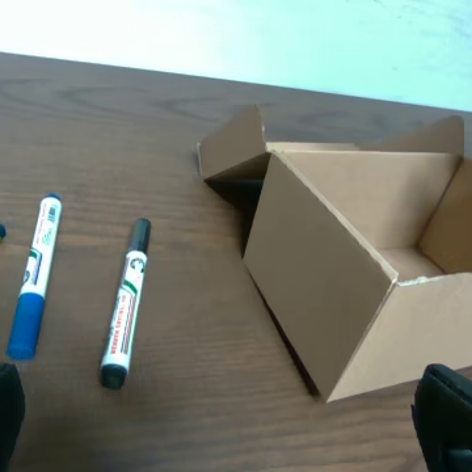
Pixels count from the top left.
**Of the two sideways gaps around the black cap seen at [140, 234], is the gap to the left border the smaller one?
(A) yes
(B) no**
A

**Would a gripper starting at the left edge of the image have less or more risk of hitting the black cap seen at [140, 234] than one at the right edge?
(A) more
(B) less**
A

